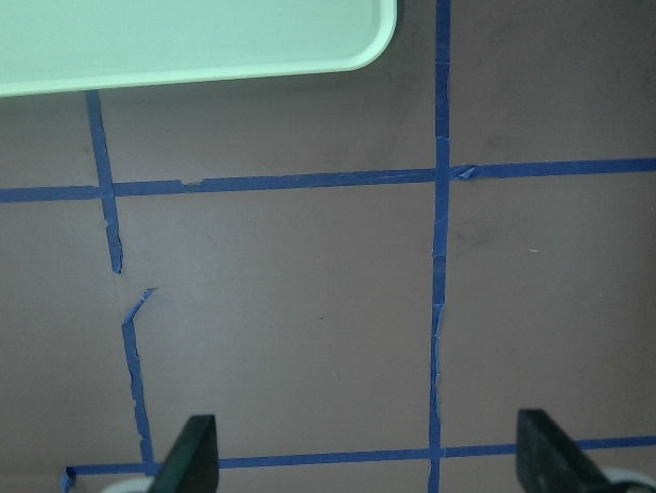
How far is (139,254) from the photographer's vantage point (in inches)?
14.47

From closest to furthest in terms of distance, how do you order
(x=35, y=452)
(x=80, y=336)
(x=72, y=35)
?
(x=72, y=35) → (x=80, y=336) → (x=35, y=452)

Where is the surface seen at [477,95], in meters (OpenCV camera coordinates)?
(0.104, -0.105, 0.344)

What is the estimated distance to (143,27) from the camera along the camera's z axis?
32.4 cm

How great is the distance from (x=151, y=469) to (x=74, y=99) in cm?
30.3

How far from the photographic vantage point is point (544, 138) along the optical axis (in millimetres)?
353

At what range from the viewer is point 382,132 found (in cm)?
34.9

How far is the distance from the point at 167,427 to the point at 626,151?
1.366ft

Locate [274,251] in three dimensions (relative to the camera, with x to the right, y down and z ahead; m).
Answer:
(-0.040, 0.004, 0.370)

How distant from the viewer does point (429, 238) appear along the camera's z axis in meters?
0.37

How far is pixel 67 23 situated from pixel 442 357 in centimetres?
36.2

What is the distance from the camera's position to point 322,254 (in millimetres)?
372

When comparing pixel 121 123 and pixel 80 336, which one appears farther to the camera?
pixel 80 336

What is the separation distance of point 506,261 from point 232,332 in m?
0.22

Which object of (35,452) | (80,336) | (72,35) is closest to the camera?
(72,35)

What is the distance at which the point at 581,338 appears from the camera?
1.302 ft

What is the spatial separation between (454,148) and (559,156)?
7.7cm

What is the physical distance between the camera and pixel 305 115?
34.4 cm

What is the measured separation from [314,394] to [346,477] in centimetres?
8.6

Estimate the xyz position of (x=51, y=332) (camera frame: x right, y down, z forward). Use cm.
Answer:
(-21.5, 6.7, 38.2)

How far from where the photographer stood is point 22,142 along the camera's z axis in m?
0.34

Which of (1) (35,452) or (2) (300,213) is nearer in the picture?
(2) (300,213)

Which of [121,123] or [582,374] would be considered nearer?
[121,123]
